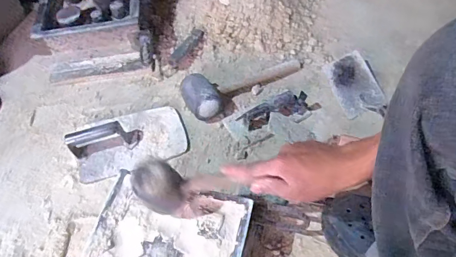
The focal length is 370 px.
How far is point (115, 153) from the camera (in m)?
0.725
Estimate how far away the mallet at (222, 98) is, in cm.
82.4
